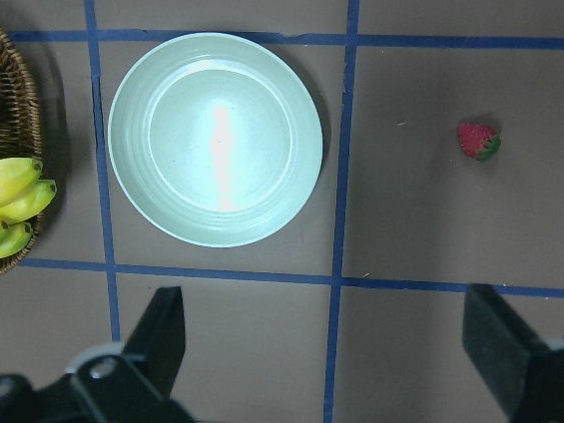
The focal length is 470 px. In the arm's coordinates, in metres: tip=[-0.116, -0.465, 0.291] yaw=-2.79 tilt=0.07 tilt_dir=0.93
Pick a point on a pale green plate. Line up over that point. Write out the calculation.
Pale green plate: at (216, 129)
Going straight down, the gripper lands at: (327, 147)
Gap right in the image ~ -0.103 m
Gap up in the image ~ 0.020 m
Image right, in the arm's axes = (cos(yaw), sin(yaw)) = (cos(-2.79), sin(-2.79)) = (-0.939, -0.344)
Image up, in the arm's axes = (-sin(yaw), cos(yaw)) = (0.344, -0.939)
Move = gap right * image right + gap up * image up = -0.103 * (-0.939, -0.344) + 0.020 * (0.344, -0.939) = (0.104, 0.017) m
New position = tip + move = (-0.116, -0.465) + (0.104, 0.017) = (-0.012, -0.448) m
Length of the move = sqrt(0.104**2 + 0.017**2) = 0.105 m
Lined up already (within 0.02 m)? 0.105 >= 0.02, so no
